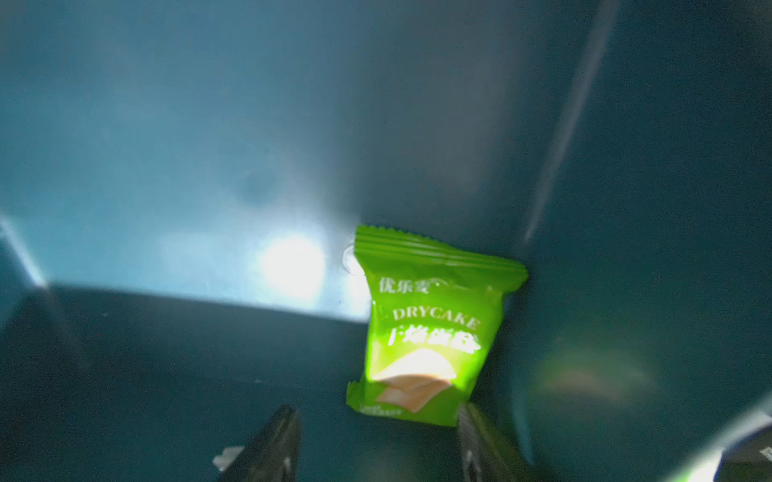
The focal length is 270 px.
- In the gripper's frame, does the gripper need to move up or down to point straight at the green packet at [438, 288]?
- up
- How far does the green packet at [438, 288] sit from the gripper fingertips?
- 41 millimeters
